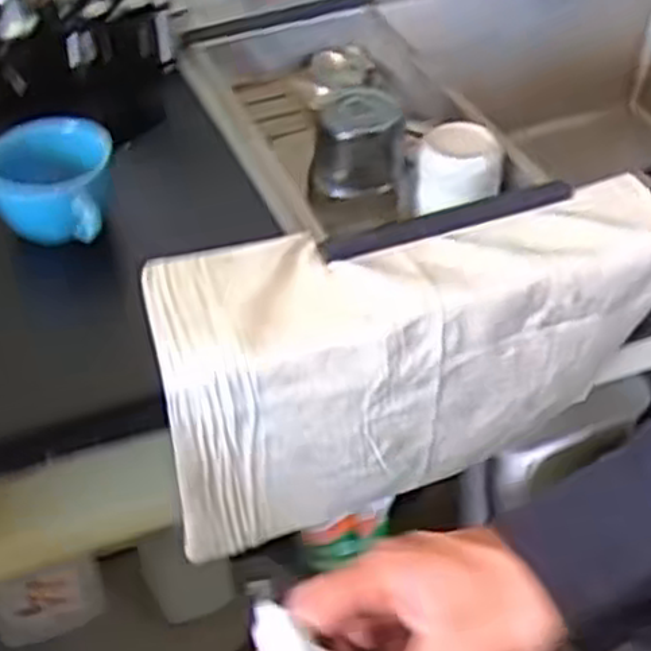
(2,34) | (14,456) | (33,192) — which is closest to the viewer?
(14,456)

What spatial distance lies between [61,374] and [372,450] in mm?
244

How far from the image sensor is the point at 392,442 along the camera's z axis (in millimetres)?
735

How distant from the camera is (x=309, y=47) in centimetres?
101.9

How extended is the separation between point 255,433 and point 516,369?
0.695 feet

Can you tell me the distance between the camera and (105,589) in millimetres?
1501

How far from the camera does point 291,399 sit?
0.667 meters

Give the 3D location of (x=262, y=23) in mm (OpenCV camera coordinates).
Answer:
(-66, -304, 979)

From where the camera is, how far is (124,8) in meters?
0.875

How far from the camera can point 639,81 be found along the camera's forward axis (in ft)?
3.858

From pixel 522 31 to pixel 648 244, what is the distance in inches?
19.21

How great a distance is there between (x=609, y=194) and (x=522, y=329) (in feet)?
0.444

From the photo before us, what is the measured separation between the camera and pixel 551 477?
156.3 centimetres

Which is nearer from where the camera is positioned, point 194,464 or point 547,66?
point 194,464

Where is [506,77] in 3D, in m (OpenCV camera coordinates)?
(0.209, -0.290, 1.167)

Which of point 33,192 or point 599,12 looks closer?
point 33,192

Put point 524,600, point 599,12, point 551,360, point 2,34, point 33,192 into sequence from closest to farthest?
point 524,600, point 33,192, point 551,360, point 2,34, point 599,12

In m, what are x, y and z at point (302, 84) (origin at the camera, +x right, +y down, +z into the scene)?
(-0.025, -0.242, 0.975)

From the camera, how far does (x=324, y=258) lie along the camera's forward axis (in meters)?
0.717

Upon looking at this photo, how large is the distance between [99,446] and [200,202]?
14.02 inches

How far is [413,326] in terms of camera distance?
0.681 m

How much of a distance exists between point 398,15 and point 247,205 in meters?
0.279

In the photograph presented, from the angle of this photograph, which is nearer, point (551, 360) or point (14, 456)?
point (14, 456)
